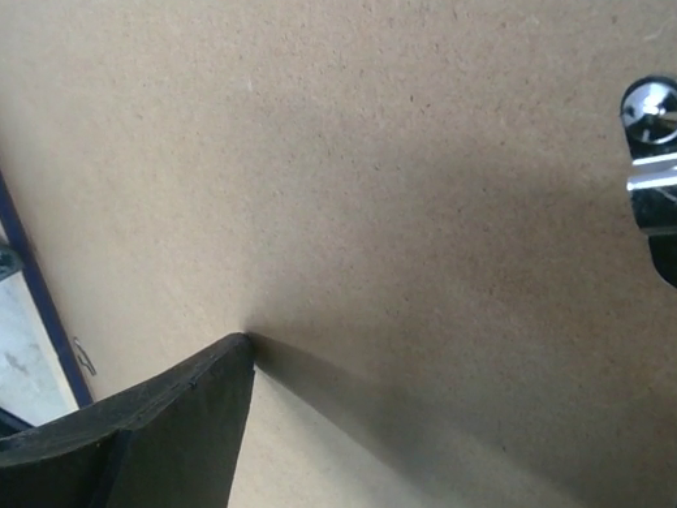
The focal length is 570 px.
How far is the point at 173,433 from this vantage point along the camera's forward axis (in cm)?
9.9

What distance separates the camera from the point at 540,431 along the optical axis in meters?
0.09

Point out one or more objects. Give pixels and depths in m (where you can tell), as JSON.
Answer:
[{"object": "metal turn clip", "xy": [668, 183]}, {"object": "board", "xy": [362, 124], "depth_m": 0.096}]

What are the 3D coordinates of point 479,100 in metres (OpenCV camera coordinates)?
(0.020, -0.021, 0.077)

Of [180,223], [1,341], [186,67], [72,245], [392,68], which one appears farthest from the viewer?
[1,341]

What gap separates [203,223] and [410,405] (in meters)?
0.07

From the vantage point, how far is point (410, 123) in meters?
0.09

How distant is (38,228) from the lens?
27.8 centimetres

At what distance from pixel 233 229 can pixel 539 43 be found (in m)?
0.09

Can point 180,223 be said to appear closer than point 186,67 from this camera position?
No

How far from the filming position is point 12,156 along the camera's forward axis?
0.860 feet

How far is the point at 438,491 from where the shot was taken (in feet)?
0.40

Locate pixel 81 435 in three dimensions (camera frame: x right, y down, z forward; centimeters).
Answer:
(-3.6, 2.5, 8.3)

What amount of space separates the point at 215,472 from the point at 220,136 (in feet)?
0.24

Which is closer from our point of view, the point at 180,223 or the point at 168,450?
the point at 168,450

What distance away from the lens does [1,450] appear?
8.1 cm

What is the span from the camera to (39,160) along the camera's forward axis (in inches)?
9.31
